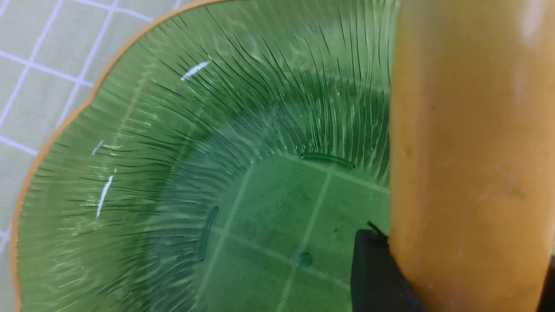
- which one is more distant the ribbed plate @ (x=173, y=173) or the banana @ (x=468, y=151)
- the ribbed plate
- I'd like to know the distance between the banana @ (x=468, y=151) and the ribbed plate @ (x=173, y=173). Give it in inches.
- 6.6in
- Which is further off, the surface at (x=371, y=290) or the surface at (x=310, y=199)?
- the surface at (x=310, y=199)
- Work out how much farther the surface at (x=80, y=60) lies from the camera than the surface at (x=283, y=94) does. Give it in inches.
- 1.7in
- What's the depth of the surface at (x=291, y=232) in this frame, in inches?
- 7.8in
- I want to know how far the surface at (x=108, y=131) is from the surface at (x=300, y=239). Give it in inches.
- 4.3in
